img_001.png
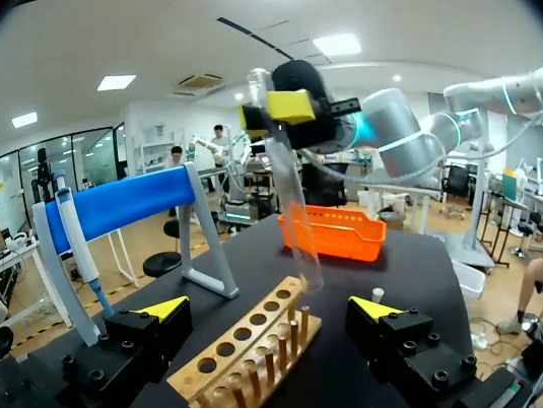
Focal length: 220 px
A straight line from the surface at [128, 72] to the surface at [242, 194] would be 2.77 m long.
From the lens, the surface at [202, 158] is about 5.11 m away.
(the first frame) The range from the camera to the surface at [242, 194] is 3.12 m.
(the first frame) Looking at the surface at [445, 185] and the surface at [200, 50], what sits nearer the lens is the surface at [200, 50].
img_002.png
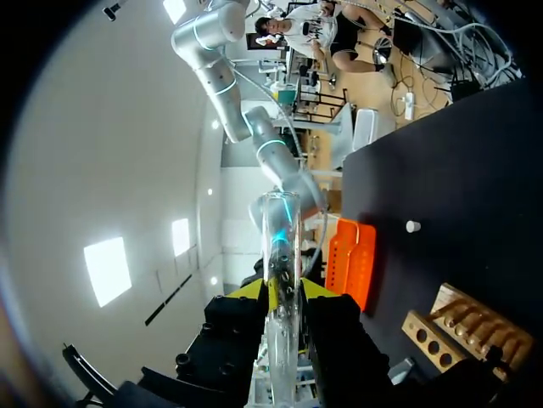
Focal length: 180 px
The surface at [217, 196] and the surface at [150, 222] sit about 3.13 m from each other.
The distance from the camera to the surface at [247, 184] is 5.24 m.
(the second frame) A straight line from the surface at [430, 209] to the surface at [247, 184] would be 5.21 m long.
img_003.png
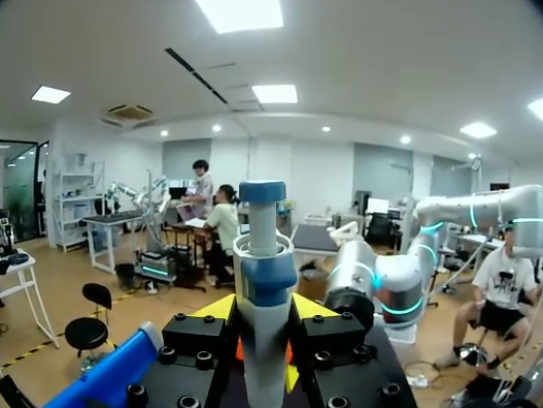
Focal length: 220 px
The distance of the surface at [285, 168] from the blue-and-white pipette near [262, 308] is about 5.25 m.
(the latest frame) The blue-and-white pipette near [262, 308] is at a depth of 0.08 m.
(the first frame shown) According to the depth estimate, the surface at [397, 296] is 0.36 m from the camera.
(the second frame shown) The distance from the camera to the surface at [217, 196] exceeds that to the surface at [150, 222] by 3.07 m.
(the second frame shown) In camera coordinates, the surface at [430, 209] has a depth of 0.24 m.
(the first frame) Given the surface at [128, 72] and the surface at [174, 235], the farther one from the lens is the surface at [128, 72].
